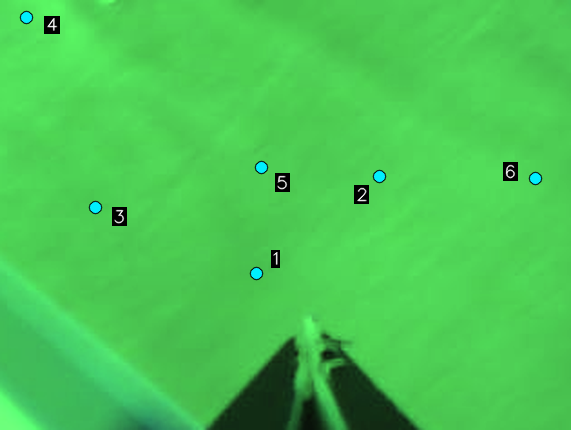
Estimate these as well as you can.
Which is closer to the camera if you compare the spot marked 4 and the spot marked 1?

the spot marked 1

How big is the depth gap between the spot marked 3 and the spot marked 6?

56 millimetres

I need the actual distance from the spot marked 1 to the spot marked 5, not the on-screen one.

52 millimetres

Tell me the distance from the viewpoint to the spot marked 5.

384 millimetres

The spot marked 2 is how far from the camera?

366 millimetres

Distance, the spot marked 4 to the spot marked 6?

291 millimetres

